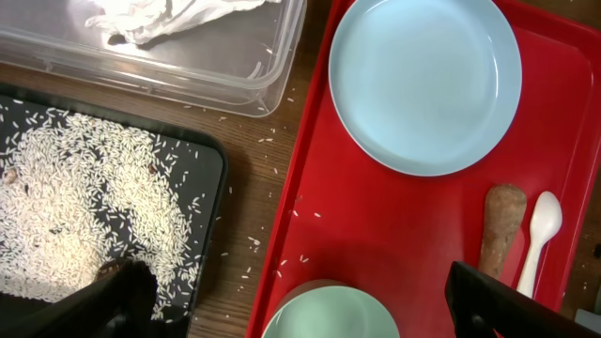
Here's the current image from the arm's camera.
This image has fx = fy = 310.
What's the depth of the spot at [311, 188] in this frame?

28.7cm.

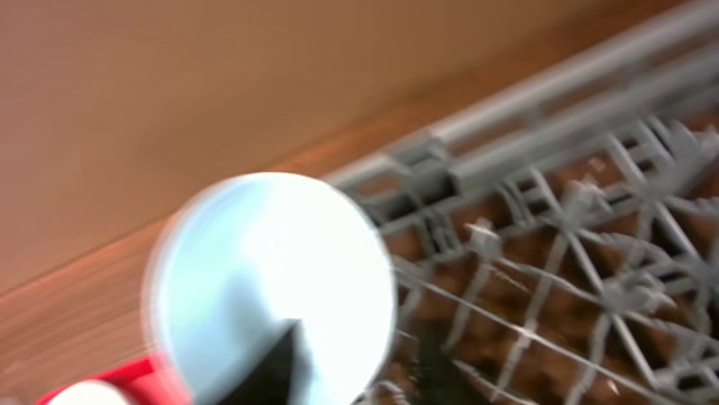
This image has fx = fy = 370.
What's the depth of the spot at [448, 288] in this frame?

26.0cm.

